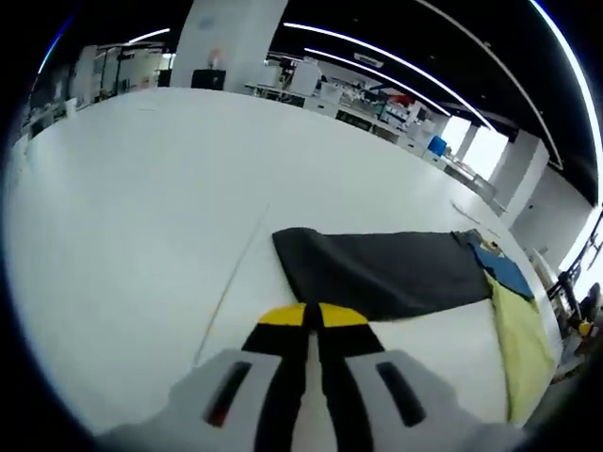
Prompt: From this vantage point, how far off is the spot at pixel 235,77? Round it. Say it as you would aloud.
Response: One hundred seventy-five centimetres

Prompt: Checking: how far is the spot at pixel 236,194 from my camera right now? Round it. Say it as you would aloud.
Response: Twenty centimetres

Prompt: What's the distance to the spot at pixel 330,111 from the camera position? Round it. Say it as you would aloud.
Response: Two hundred one centimetres

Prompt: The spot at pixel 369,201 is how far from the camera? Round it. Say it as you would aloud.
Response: Twenty-eight centimetres

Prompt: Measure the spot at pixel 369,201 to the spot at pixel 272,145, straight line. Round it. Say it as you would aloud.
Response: Twenty centimetres

